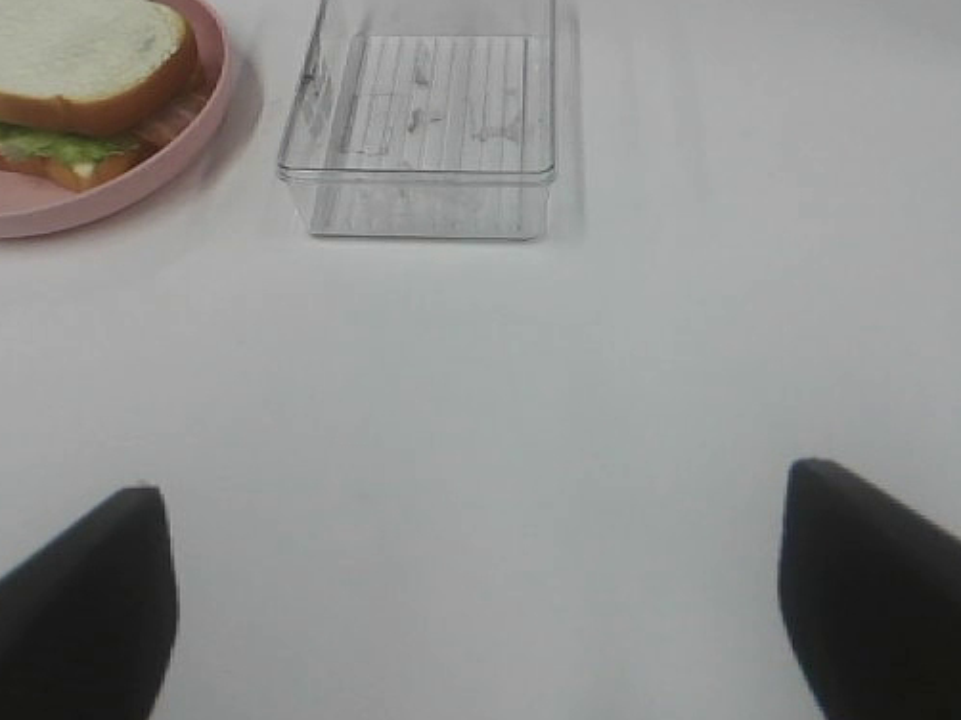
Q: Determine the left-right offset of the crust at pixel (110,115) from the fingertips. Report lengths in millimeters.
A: Left: 168 mm.
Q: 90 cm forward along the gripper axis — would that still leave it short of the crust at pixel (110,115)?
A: Nope.
